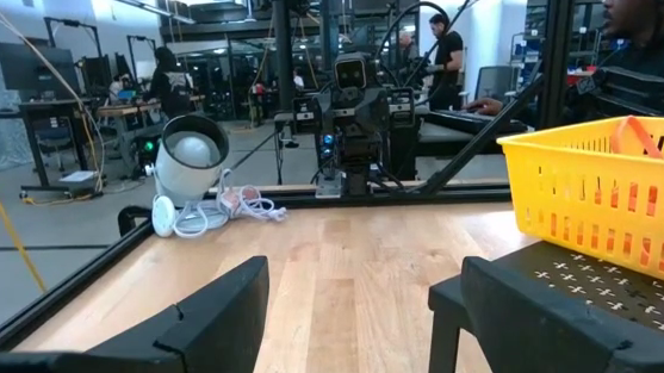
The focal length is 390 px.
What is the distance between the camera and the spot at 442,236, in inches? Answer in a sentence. The spot at 442,236 sits 23.7 inches from the camera.
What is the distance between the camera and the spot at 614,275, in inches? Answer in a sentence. The spot at 614,275 sits 7.2 inches from the camera.
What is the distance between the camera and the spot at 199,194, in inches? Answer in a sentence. The spot at 199,194 sits 26.8 inches from the camera.
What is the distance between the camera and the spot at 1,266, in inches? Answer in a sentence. The spot at 1,266 sits 98.2 inches from the camera.
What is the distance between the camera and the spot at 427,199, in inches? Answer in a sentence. The spot at 427,199 sits 29.9 inches from the camera.
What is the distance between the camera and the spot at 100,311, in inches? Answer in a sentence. The spot at 100,311 sits 17.3 inches from the camera.
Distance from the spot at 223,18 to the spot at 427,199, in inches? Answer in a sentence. Going straight from the spot at 427,199 to the spot at 223,18 covers 211.1 inches.
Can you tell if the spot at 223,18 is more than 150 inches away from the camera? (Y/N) Y
